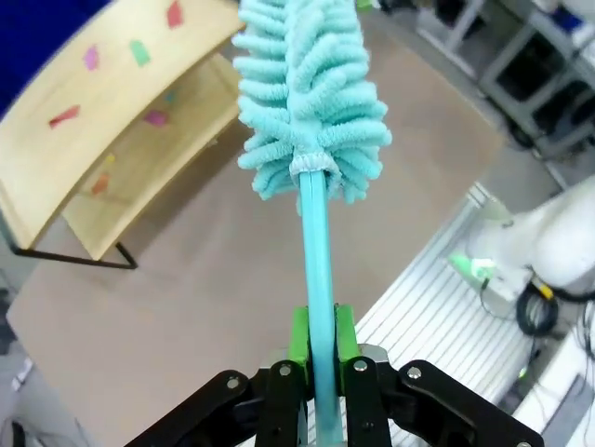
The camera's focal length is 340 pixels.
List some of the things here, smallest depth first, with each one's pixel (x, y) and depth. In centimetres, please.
- red paper scrap: [72, 112], 32.6 cm
- red paper scrap: [90, 58], 33.7 cm
- green paper scrap: [141, 56], 33.9 cm
- red paper scrap: [175, 12], 34.9 cm
- red paper scrap: [100, 185], 49.8 cm
- red paper scrap: [154, 117], 51.8 cm

